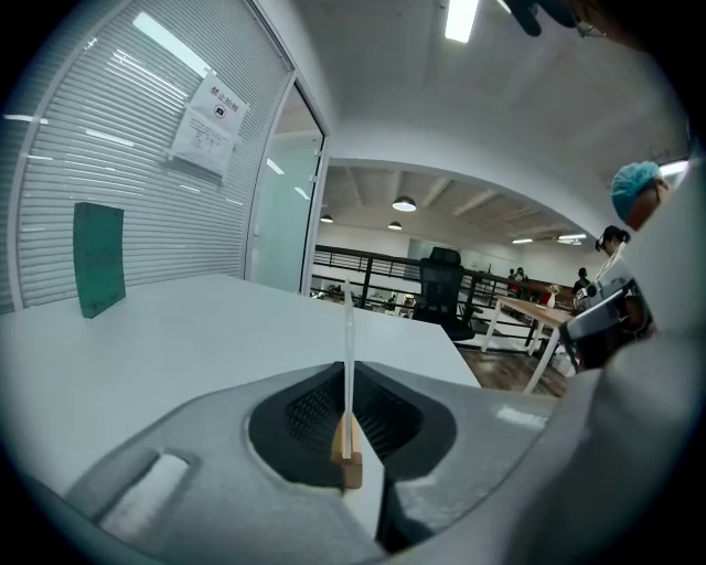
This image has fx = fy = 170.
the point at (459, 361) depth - 0.31 m
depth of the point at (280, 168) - 1.16 m
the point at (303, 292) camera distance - 2.00 m
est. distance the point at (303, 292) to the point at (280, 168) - 1.37 m
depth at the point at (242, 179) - 0.78 m
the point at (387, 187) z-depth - 3.53 m
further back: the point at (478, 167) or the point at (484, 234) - The point at (484, 234)
